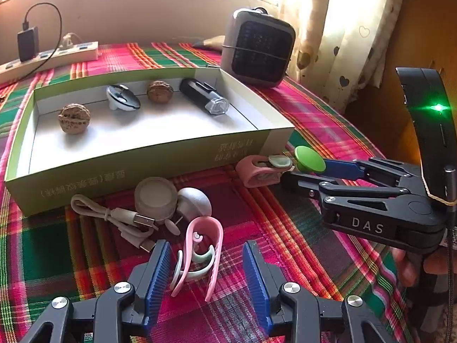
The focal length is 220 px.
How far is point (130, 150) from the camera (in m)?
0.12
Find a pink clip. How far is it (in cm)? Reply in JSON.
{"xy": [202, 251], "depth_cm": 12.7}
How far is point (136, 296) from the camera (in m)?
0.07
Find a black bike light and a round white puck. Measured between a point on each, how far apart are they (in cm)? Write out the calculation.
Black bike light: at (203, 96), depth ≈ 23.2 cm
Round white puck: at (156, 197), depth ≈ 13.1 cm
Offset in the image plane ≈ 11.5 cm
Depth offset = 23.2 - 13.1 = 10.1 cm
Distance = √(offset in the image plane² + depth offset²) = √(11.5² + 10.1²) = 15.3 cm
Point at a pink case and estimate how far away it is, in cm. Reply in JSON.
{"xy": [259, 171], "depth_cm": 16.1}
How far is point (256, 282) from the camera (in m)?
0.09
